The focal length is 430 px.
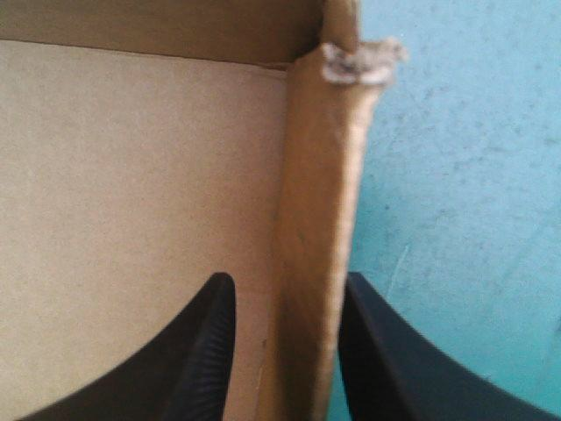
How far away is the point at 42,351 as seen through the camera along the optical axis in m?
0.192

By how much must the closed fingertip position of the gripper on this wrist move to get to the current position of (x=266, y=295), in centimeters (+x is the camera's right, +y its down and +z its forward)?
(-0.7, 1.3, 6.2)

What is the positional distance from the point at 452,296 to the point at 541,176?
0.059 metres

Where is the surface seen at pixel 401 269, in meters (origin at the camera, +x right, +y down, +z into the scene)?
(0.050, 0.033, 0.180)

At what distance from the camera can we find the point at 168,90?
17.2 centimetres

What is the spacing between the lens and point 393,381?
0.070 metres

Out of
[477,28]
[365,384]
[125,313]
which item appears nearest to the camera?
[365,384]

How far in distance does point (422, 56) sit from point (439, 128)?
0.028 metres

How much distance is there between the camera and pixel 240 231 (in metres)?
0.180

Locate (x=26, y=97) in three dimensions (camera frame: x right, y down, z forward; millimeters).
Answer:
(-101, -37, 175)

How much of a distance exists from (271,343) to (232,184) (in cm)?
6.7

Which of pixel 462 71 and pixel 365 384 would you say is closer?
pixel 365 384

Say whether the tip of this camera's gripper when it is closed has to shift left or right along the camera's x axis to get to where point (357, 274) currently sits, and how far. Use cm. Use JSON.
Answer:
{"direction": "right", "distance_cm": 2.0}

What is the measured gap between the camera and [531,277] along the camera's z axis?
178mm

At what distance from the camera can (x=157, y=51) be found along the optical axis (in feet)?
0.538

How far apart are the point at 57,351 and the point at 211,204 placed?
9.5 cm

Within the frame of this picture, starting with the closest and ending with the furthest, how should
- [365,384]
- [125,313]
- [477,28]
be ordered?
[365,384]
[477,28]
[125,313]

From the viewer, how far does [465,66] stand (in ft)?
0.545

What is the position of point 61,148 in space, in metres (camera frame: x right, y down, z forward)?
(-0.089, -0.017, 0.178)

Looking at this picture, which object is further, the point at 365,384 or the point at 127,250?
the point at 127,250

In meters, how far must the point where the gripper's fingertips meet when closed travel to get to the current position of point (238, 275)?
0.064

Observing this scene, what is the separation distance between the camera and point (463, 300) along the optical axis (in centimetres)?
18.1

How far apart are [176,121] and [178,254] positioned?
0.182ft

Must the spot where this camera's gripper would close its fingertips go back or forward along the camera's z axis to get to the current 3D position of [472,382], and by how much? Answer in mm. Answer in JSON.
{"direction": "back", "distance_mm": 53}

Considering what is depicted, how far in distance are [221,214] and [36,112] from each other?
84mm

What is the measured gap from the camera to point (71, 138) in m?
0.177

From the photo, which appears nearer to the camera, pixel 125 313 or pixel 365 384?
pixel 365 384
